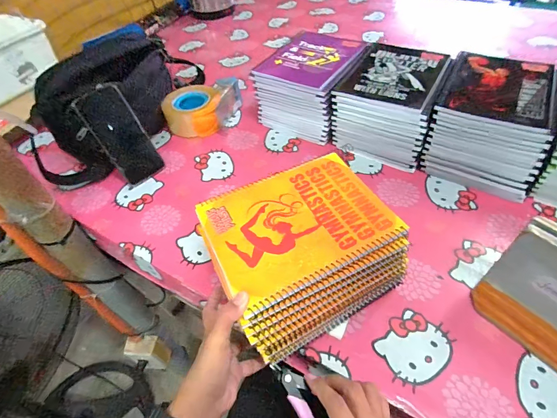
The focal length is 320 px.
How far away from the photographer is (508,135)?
1.526 ft

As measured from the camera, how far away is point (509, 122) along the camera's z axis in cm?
45.7

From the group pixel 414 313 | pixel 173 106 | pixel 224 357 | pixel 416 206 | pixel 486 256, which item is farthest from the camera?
pixel 173 106

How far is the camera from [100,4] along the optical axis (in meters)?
1.025

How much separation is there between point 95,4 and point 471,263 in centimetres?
124.3

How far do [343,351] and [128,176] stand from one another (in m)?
0.469

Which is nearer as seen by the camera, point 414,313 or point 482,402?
point 482,402

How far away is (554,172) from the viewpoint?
18.14 inches

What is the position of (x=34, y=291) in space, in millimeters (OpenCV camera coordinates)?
(-515, 175, 682)

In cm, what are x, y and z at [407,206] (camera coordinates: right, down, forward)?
(20.7, -0.3, 51.7)

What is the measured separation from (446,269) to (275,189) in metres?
0.261

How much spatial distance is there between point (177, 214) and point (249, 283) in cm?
26.5

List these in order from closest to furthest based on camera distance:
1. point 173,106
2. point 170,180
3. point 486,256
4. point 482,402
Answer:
point 482,402 → point 486,256 → point 170,180 → point 173,106

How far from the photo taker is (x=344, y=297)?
355 millimetres

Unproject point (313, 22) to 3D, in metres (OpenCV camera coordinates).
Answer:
(0.112, -0.599, 1.039)

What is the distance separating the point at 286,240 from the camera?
35.7 centimetres

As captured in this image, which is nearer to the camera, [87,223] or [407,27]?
[87,223]

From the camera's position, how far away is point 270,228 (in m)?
0.369

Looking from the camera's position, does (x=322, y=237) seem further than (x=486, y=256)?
No

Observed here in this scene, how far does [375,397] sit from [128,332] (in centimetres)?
63.4

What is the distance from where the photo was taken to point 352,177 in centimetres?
41.0

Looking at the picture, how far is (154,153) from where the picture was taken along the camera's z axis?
60.0 centimetres

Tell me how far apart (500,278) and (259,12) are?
1094 millimetres
